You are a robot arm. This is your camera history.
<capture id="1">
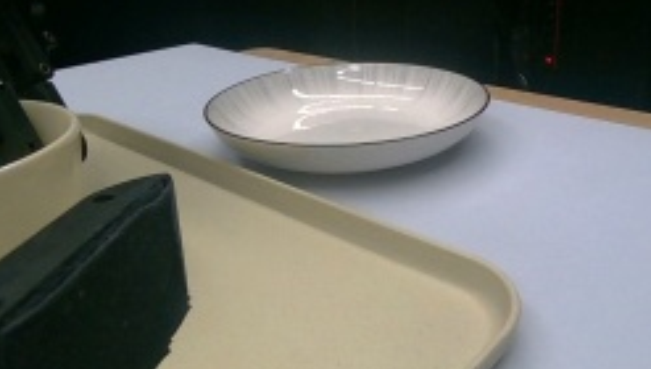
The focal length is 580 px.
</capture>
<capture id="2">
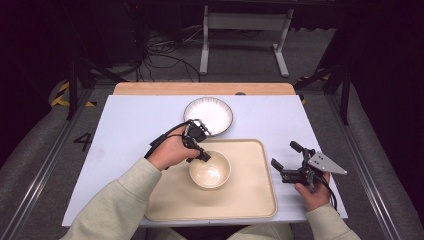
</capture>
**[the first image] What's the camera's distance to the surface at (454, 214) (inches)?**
11.1 inches

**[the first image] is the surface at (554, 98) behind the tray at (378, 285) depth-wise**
yes

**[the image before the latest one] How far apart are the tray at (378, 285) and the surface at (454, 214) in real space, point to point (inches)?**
2.9 inches

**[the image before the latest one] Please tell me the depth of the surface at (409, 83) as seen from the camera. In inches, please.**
17.0 inches

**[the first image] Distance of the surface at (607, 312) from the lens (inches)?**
8.1 inches

